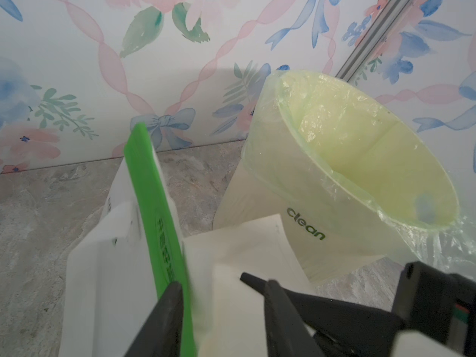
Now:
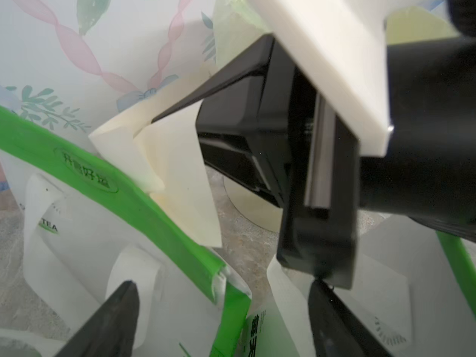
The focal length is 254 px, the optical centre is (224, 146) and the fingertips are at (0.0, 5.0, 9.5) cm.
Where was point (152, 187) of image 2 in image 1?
[207, 325]
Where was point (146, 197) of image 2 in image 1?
[188, 325]
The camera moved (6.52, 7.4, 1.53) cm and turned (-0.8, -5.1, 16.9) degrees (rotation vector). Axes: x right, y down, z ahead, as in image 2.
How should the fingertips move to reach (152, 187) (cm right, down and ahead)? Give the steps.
Match in image 1: (207, 325)
Lens distortion: small
Without the rotation = (207, 325) rotated by (0.8, 5.1, -16.9) degrees = (281, 315)
Disparity in x = 281 - 152 = 129 px
Pixels from centre = 281 - 224 = 57 px
Depth = (focal length * move right - pixels from centre * move ahead) / disparity = (254 * 6.52 - 57 * 1.53) / 129 = (1656.08 - 87.21) / 129 = 1568.87 / 129 = 12.2 cm
Right of the camera = (x - centre x) * depth / focal length = (152 - 224) * 12.2 / 254 = -3.5 cm
Down from the camera = (y - centre y) * depth / focal length = (187 - 146) * 12.2 / 254 = 2.0 cm
From the fingertips = (right, down, depth) - fingertips = (-3.5, 2.0, 12.2) - (0.0, 5.0, 9.5) = (-3.5, -3.0, 2.7) cm
Would the fingertips close on that exact spot? no
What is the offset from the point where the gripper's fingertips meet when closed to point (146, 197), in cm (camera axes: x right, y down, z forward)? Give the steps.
Match in image 1: (188, 325)
Lens distortion: small, but non-square pixels can throw off triangulation
Depth by eye ~ 12.6 cm
Right of the camera = (x - centre x) * depth / focal length = (146 - 224) * 12.6 / 254 = -3.9 cm
Down from the camera = (y - centre y) * depth / focal length = (197 - 146) * 12.6 / 254 = 2.5 cm
From the fingertips = (right, down, depth) - fingertips = (-3.9, 2.5, 12.6) - (0.0, 5.0, 9.5) = (-3.9, -2.5, 3.1) cm
Would the fingertips close on that exact spot? no
